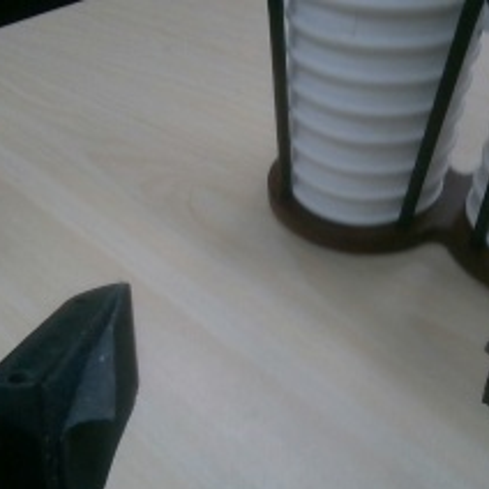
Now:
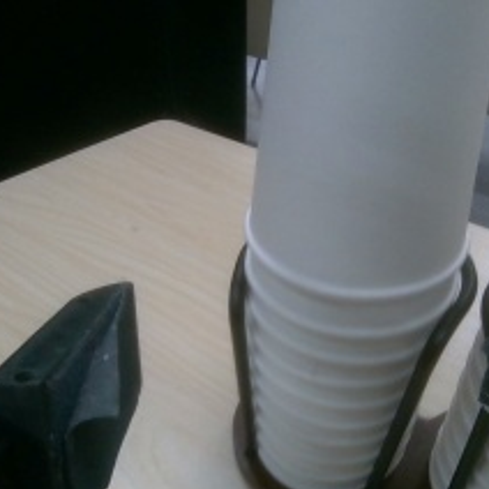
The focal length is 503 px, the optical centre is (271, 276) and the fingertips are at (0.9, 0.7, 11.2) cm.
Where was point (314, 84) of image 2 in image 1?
out of view
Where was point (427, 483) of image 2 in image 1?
[462, 218]
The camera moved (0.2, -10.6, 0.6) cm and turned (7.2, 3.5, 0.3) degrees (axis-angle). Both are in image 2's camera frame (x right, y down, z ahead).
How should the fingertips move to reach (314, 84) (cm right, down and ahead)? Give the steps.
Match in image 1: out of view, so can't triangulate
Depth ≈ 14.4 cm
Right of the camera = (x - centre x) × depth / focal length = (314 - 271) × 14.4 / 503 = 1.2 cm
Down from the camera = (y - centre y) × depth / focal length = (84 - 276) × 14.4 / 503 = -5.5 cm
Offset = (right, down, depth) - fingertips = (1.2, -5.5, 14.4) - (0.9, 0.7, 11.2) = (0.3, -6.2, 3.2) cm
Would the fingertips close on that exact spot? no
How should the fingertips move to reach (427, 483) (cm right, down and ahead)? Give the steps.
Match in image 1: (462, 218)
Lens distortion: small
With the camera's turn undone = (462, 218) rotated by (-7.2, -3.5, -0.3) degrees = (426, 281)
Shift in y = 281 - 483 = -202 px
Pixels from centre = 281 - 276 = 5 px
Depth = (focal length × move down - pixels from centre × move ahead) / shift = (503 × (-10.6) - 5 × 0.6) / (-202) = (-5331.8 - 3) / (-202) = -5334.8 / (-202) = 26.4 cm
Right of the camera = (x - centre x) × depth / focal length = (427 - 271) × 26.4 / 503 = 8.2 cm
Down from the camera = (y - centre y) × depth / focal length = (483 - 276) × 26.4 / 503 = 10.9 cm
Offset = (right, down, depth) - fingertips = (8.2, 10.9, 26.4) - (0.9, 0.7, 11.2) = (7.3, 10.2, 15.2) cm
Would the fingertips close on that exact spot? no
